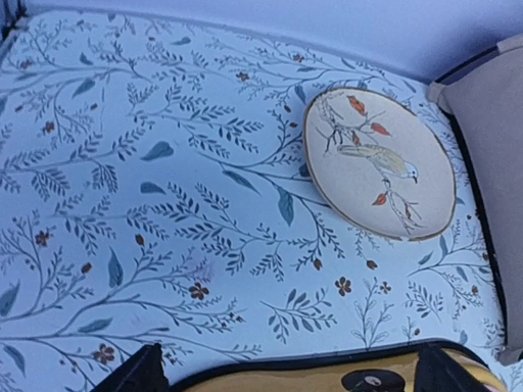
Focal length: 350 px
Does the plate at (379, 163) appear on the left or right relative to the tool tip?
right
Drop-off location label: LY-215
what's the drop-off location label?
The drop-off location label is LY-215.
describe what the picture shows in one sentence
A plate with a bird and orange leaves on it rests on a pale blue surface with a leaf and flower pattern, with a greyish object at the right edge.
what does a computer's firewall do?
Filters network traffic
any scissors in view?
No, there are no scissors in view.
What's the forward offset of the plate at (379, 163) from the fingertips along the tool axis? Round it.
29 cm
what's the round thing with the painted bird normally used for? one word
Serving
